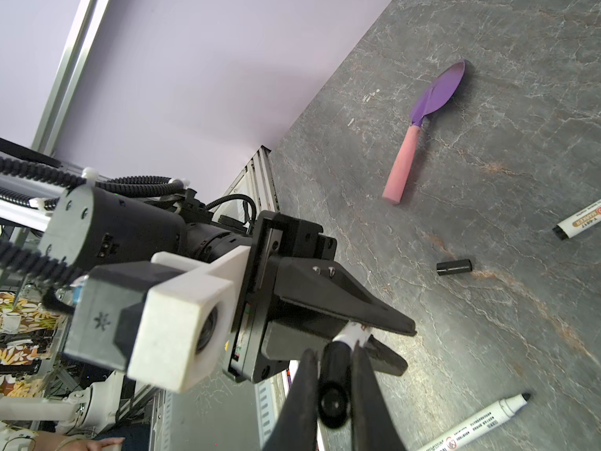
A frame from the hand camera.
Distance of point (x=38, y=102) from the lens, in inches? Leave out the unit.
22.0
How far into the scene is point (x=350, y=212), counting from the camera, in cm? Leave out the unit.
41.6
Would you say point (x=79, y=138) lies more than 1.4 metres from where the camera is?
No
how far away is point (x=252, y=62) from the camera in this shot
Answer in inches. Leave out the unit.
21.9
